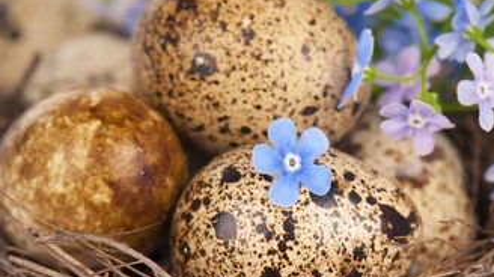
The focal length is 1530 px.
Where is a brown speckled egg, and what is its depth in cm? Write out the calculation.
Location: (292, 237)
Opposite edges: (172, 231), (419, 240)
Size in the image = √((419 - 172)² + (240 - 231)²) = 247 px
Physical size ≈ 3.1 cm
Distance from the camera = focal length × physical size / size in the image = 1530 × 3.1 / 247 = 19.2 cm
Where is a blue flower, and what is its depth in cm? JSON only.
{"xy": [292, 161], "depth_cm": 18.6}
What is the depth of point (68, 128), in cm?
19.8
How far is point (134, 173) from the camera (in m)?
0.20
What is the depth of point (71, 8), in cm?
26.9
